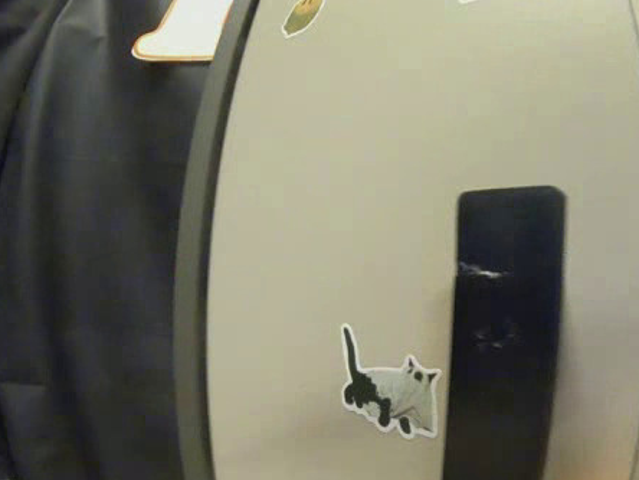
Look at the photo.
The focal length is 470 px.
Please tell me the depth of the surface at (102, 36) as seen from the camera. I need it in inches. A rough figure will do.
26in

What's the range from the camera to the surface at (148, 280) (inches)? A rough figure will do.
25in

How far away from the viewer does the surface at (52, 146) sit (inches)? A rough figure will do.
24in

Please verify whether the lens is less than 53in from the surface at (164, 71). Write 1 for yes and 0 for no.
1

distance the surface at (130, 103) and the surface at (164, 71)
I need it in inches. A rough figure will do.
3in

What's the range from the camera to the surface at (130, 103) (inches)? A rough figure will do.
25in

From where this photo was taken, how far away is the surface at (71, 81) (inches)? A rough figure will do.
25in

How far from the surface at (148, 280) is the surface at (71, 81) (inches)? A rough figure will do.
15in

